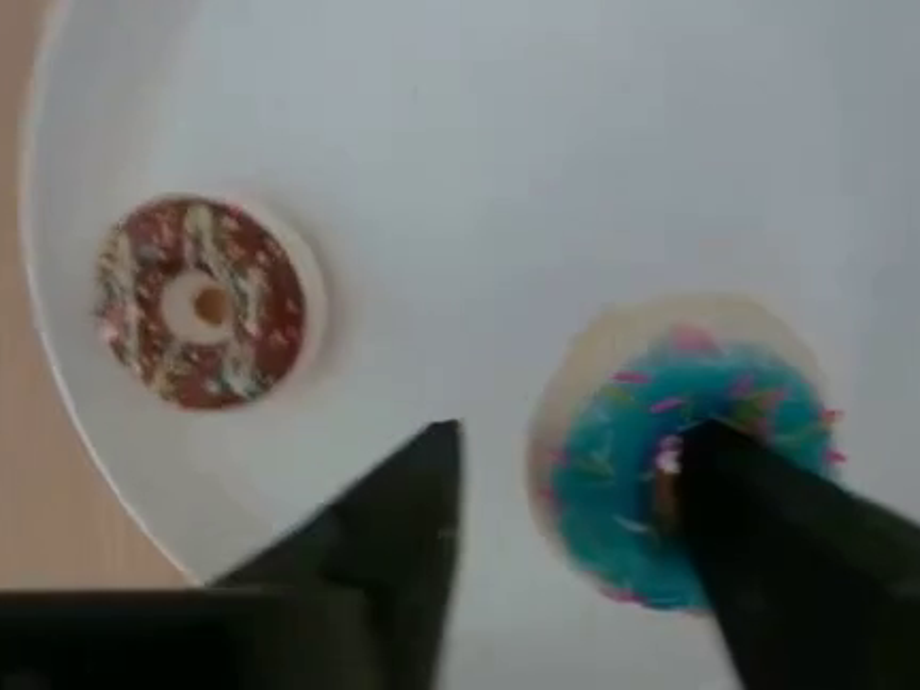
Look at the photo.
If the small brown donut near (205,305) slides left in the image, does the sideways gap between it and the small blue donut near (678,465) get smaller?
no
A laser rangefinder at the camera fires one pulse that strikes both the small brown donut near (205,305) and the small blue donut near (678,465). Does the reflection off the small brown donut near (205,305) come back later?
yes
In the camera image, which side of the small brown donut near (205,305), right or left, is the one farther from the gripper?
left
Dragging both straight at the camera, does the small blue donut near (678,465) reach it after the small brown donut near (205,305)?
no
